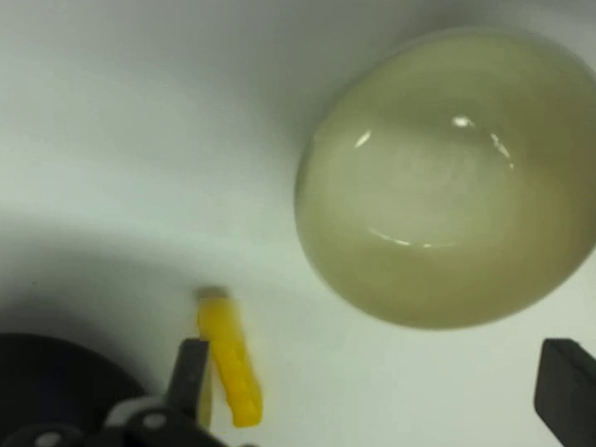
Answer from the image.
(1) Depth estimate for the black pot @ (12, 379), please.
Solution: 199 millimetres
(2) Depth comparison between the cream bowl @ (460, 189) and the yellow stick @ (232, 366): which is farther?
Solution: the yellow stick
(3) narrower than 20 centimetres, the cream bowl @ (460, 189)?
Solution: yes
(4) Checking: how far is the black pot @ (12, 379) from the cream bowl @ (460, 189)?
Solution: 154 millimetres
